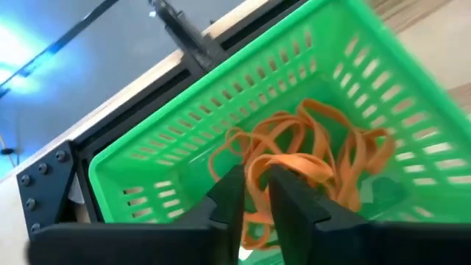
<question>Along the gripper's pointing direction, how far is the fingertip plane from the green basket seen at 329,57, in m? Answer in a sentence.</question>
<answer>Only counting the approach direction, the green basket seen at 329,57 is forward of the fingertip plane by 0.037 meters.</answer>
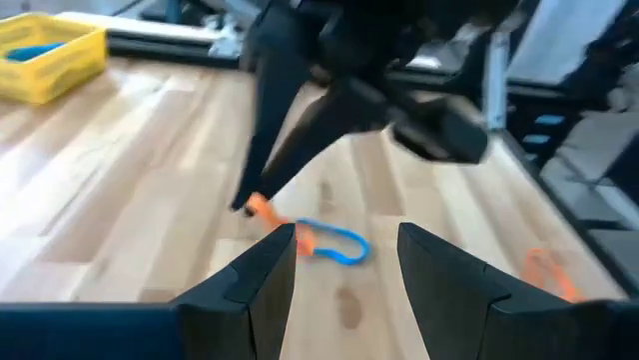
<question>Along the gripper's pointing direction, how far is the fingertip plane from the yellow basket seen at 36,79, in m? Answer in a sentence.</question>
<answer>Only counting the approach direction, the yellow basket seen at 36,79 is forward of the fingertip plane by 0.282 meters.</answer>
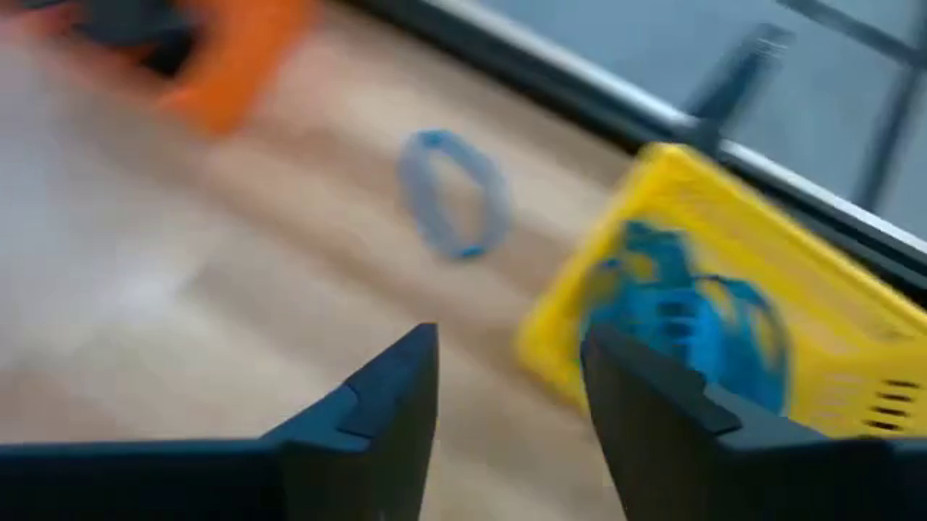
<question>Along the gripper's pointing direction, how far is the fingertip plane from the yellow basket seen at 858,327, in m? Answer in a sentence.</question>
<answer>Only counting the approach direction, the yellow basket seen at 858,327 is forward of the fingertip plane by 0.095 meters.</answer>
